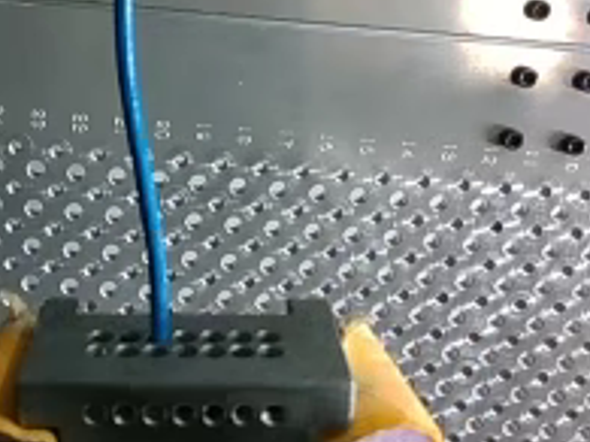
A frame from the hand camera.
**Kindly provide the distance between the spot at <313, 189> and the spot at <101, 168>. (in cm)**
10.5

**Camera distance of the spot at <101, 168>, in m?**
0.435

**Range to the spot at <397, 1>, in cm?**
43.2

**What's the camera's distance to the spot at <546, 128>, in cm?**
46.0

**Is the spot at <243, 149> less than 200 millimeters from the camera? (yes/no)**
no

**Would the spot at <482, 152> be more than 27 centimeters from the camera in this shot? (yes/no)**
yes

